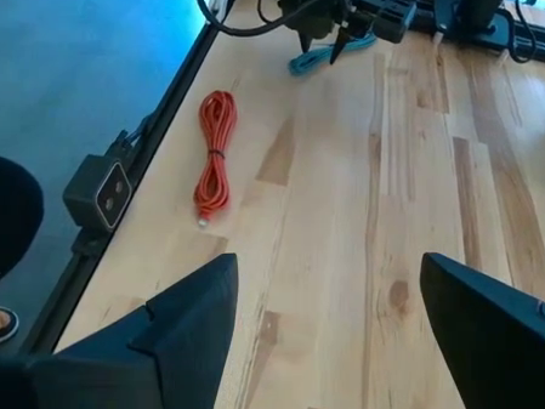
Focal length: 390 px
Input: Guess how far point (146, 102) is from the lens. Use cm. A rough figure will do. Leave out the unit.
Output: 153
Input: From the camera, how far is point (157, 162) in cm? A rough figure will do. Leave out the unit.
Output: 39
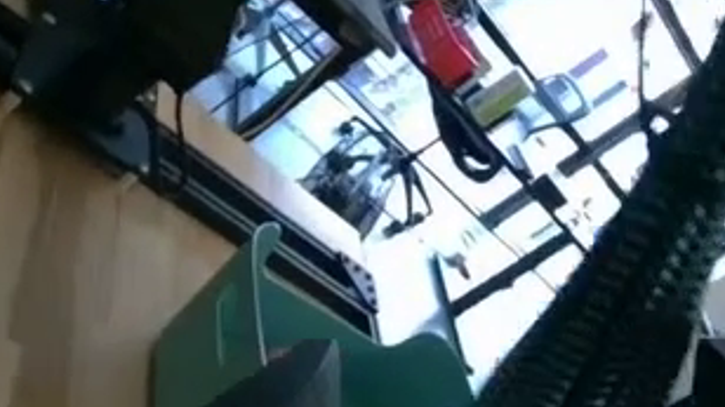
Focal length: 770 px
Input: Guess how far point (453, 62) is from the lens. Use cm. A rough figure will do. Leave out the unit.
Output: 248
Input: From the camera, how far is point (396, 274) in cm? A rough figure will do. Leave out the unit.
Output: 347
